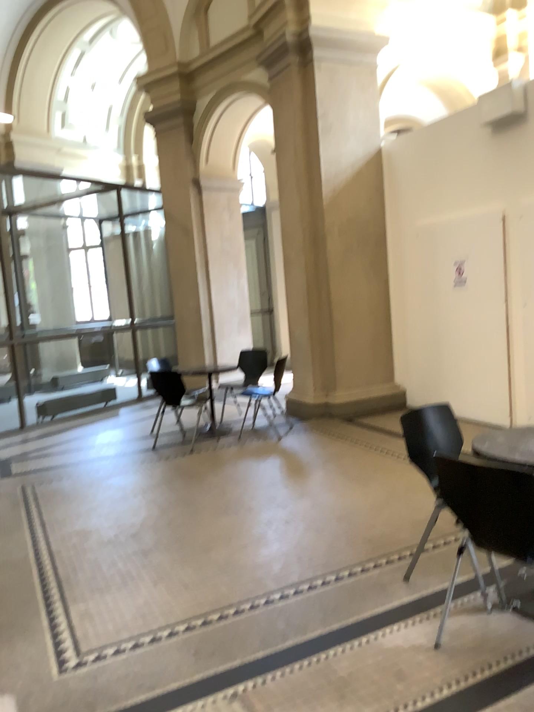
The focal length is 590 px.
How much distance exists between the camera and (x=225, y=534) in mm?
3684

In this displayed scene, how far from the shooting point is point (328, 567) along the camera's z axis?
3127mm

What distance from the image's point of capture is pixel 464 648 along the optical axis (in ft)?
7.71

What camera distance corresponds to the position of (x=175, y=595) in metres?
2.97

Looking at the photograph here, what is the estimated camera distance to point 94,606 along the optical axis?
291cm

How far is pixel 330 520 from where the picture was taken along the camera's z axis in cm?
376

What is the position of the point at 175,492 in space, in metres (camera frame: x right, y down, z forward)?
(-0.72, 1.07, 4.55)

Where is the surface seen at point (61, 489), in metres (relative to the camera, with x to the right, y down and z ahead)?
(-1.68, 1.10, 4.80)

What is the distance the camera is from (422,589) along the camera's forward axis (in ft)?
9.18

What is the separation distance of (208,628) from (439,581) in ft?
3.69

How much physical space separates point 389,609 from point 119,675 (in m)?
1.19

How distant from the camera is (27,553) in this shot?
11.9 ft

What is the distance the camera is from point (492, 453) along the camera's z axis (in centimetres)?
256

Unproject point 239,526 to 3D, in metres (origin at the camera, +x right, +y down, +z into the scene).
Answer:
(-0.19, 1.11, 3.80)

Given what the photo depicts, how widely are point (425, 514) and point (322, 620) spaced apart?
1366 millimetres
